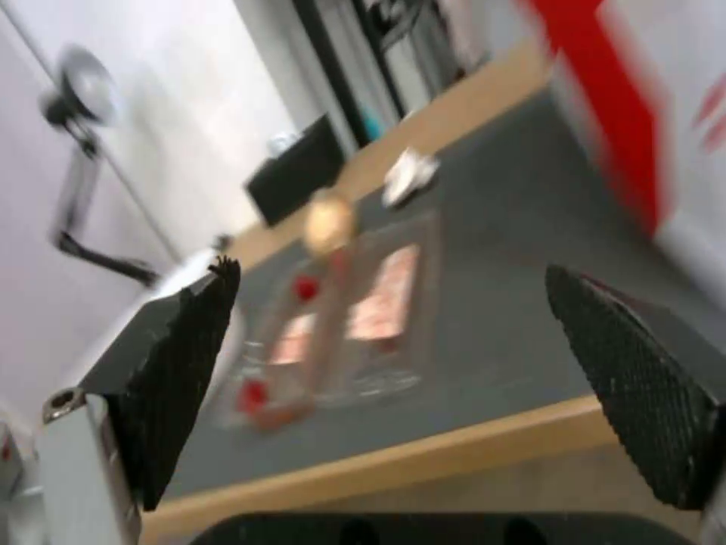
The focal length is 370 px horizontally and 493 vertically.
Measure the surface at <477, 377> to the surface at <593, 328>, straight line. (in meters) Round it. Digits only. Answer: 0.16
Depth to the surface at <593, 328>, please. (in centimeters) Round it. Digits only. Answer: 10
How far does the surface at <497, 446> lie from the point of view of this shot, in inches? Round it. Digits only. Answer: 9
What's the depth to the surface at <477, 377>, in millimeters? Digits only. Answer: 257
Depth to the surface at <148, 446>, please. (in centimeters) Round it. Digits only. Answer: 8
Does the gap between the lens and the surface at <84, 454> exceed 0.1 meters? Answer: nope
